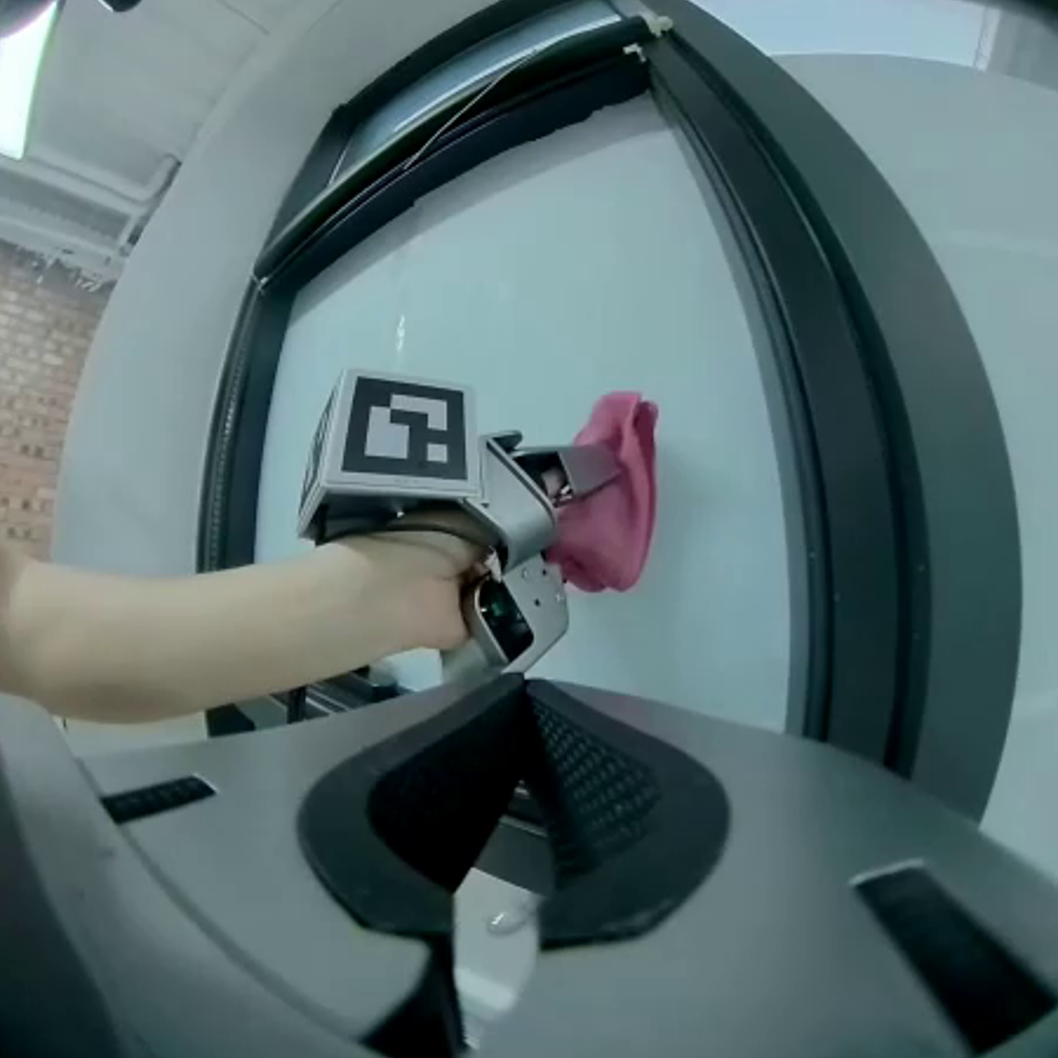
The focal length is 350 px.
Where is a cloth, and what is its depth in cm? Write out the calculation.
Pixel: (614, 525)
Edge pixels: (594, 590), (623, 390)
Span in pixels = √((623 - 594)² + (590 - 390)²) = 202 px
Physical span ≈ 14.6 cm
Depth = focal length · physical span / span in pixels = 350 · 14.6 / 202 = 25.3 cm
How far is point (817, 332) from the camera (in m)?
0.155
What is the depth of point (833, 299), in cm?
14.7
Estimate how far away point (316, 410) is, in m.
0.529
